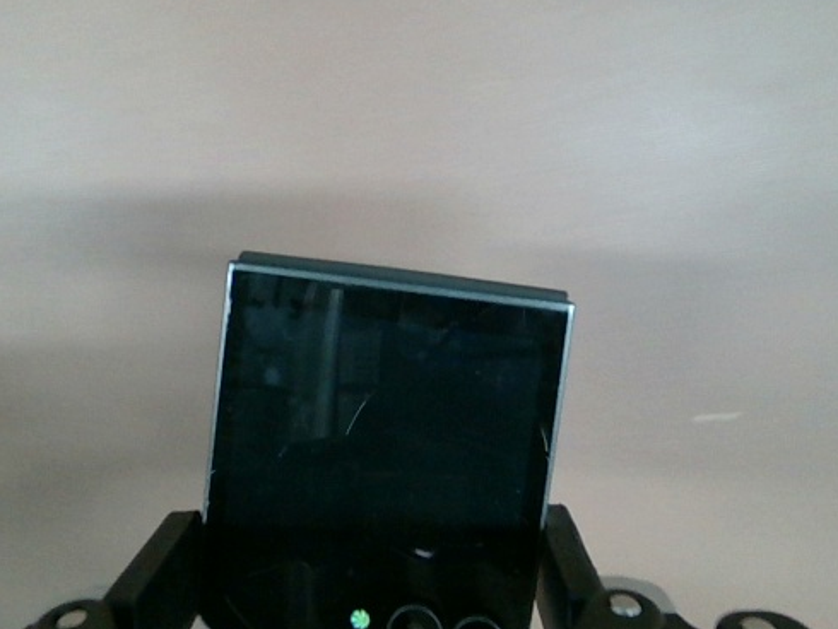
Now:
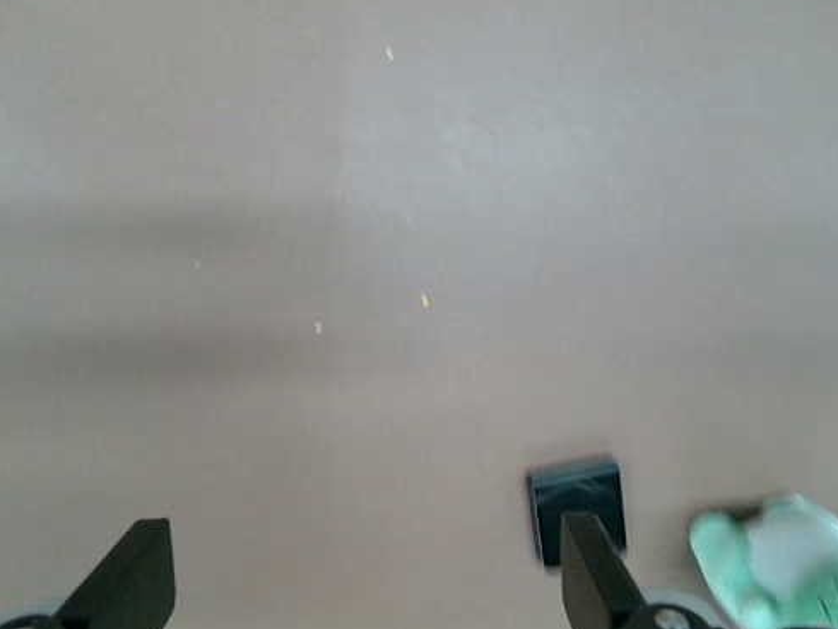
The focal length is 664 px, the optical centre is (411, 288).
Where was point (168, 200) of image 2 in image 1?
[452, 196]
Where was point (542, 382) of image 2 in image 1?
out of view
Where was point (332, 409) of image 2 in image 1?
[725, 570]
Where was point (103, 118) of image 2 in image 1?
[340, 46]
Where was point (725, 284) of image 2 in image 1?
out of view
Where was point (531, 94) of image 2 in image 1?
out of view
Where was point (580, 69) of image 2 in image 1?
out of view
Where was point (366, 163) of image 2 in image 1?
[827, 118]
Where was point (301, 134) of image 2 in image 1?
[706, 64]
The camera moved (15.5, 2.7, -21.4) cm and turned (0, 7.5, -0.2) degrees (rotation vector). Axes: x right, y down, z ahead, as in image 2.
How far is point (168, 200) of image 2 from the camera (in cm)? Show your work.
Match in image 1: (452, 196)
Lens distortion: small
With the camera's turn undone = (452, 196) rotated by (0, -7.5, 0.2) degrees = (365, 196)
Parallax in x = 365 - 168 = 197 px
Pixels from centre = 365 - 411 = -46 px
Depth = (focal length × move right - pixels from centre × move ahead) / parallax = (664 × 15.5 - (-46) × (-21.4)) / 197 = (10292 - 984.4) / 197 = 9307.6 / 197 = 47.2 cm
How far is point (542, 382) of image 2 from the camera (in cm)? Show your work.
Match in image 1: out of view, so can't triangulate
Depth by eye ≈ 51.9 cm
